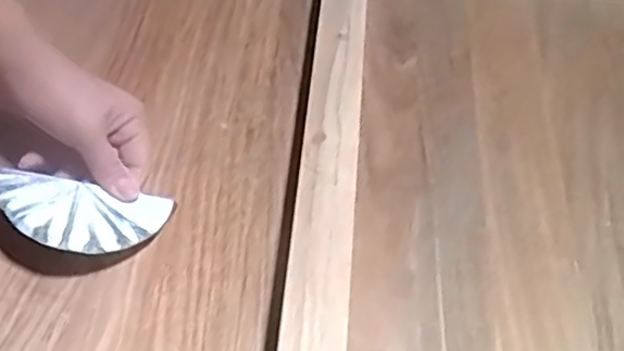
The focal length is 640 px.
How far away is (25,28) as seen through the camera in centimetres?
42.3

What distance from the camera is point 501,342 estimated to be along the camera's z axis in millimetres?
415

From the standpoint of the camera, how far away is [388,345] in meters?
0.410

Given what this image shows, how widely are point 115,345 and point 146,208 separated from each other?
9.7cm

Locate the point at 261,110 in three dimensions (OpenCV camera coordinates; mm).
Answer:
(-42, -54, 537)

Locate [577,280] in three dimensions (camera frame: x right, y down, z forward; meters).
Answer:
(0.191, 0.076, 0.447)

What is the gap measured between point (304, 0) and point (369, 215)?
0.815 ft

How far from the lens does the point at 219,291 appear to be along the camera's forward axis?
0.433m

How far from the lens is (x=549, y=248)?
45.6cm

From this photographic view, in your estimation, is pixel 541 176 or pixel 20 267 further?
pixel 541 176

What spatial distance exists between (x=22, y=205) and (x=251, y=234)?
5.93 inches

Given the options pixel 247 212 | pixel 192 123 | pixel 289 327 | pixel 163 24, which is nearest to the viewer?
pixel 289 327

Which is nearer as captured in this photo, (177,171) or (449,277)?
(449,277)

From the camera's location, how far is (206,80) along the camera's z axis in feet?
1.835

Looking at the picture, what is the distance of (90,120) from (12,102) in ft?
0.162

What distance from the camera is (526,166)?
504mm

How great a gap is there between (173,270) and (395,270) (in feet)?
0.509

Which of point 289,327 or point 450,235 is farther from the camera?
point 450,235

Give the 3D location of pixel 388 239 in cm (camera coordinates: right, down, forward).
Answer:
(5.7, 4.8, 46.8)

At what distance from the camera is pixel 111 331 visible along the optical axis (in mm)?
418

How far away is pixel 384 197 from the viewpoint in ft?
1.608

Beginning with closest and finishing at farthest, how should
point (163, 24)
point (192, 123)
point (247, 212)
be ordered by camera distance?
1. point (247, 212)
2. point (192, 123)
3. point (163, 24)

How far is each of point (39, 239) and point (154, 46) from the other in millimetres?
237
